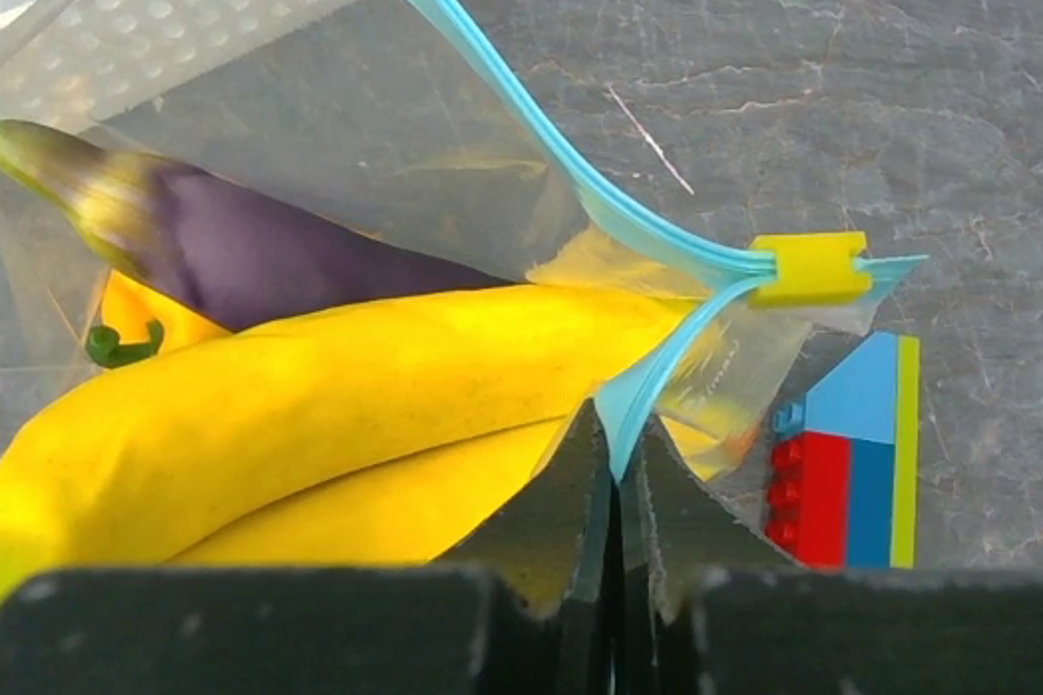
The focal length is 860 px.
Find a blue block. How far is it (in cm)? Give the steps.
Pixel: (850, 401)
Opposite edges: (814, 385), (895, 388)
Size in pixels = √((895 - 814)² + (388 - 385)²) = 81 px
Actual size ≈ 3.5 cm
Distance from the camera = focal length × actual size / size in pixels = 860 × 3.5 / 81 = 37.2 cm
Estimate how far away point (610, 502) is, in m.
0.100
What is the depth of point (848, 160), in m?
0.423
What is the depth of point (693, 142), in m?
0.411
